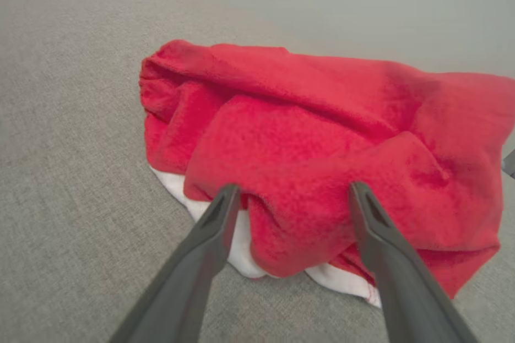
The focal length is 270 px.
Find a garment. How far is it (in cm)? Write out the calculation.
Location: (324, 145)
Endpoints: (145, 153), (503, 200)
Size in pixels = √((503 - 145)² + (200 - 153)²) = 361 px
Real size ≈ 18.3 cm
Depth = focal length · real size / size in pixels = 270 · 18.3 / 361 = 13.7 cm
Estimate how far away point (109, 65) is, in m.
0.22
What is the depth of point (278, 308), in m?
0.13
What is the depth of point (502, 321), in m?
0.14
